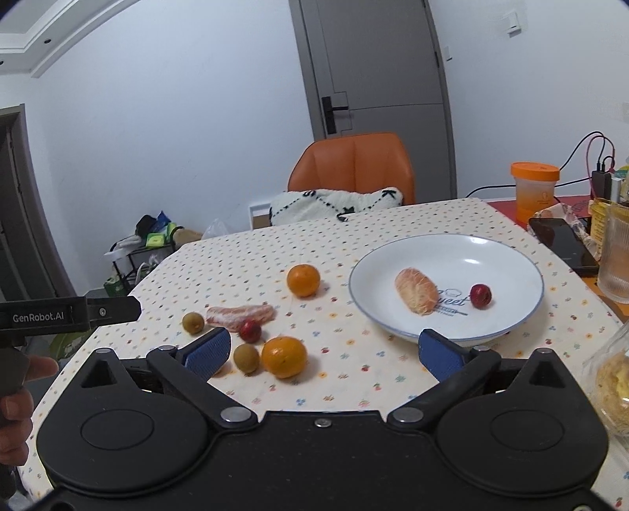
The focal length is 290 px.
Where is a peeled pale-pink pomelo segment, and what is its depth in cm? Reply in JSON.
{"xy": [416, 291], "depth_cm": 29.4}
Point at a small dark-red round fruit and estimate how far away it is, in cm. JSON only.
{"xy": [481, 295], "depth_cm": 26.0}
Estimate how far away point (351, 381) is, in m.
0.228
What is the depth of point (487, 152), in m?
1.264
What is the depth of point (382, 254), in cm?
35.4
